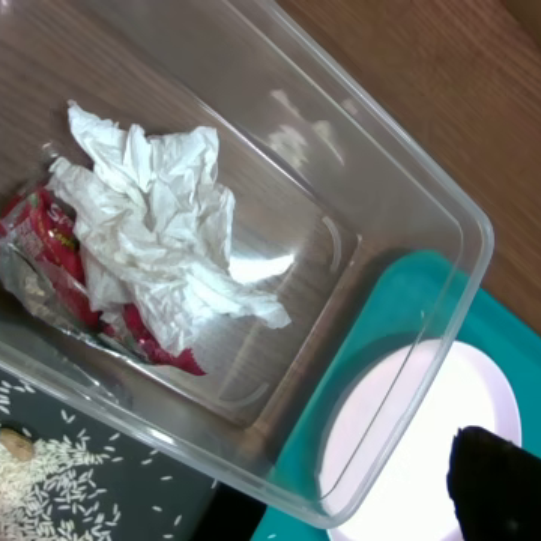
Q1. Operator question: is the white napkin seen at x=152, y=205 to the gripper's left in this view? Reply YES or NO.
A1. YES.

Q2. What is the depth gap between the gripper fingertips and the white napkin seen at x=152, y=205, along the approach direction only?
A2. Estimated 18.5 cm.

